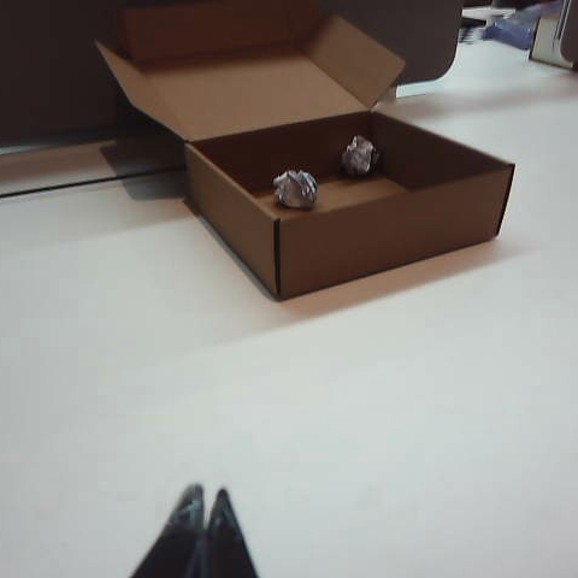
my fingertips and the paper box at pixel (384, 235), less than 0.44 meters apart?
Yes.
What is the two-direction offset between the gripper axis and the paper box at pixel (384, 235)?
Right: 0.096 meters; down: 0.079 meters.
